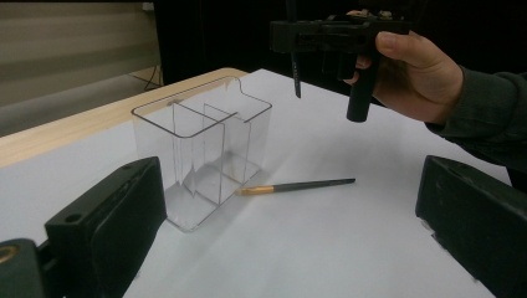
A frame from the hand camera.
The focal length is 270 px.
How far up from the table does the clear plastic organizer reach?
~0.100m
